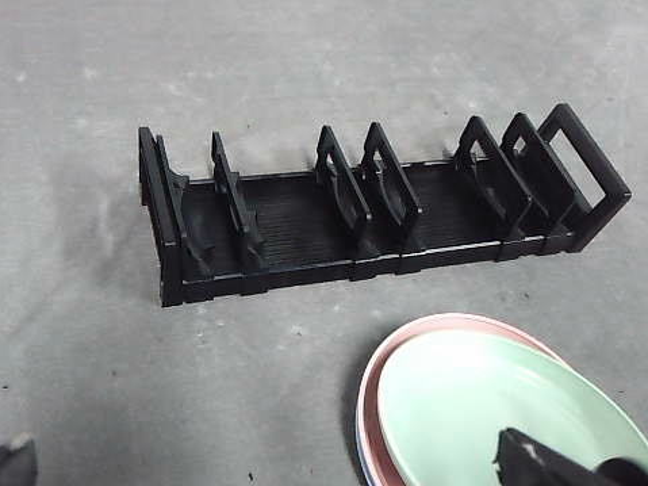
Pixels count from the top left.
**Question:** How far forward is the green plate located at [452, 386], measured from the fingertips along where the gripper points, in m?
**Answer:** 0.300 m

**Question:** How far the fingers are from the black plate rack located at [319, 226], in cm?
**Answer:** 43.7 cm

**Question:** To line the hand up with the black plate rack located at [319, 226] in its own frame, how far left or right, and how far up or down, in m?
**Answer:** 0.044 m right, 0.057 m down

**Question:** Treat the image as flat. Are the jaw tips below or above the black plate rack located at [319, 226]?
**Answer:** below

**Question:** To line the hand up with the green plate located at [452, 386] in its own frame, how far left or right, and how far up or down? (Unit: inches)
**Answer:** 5.3 in right, 5.8 in down

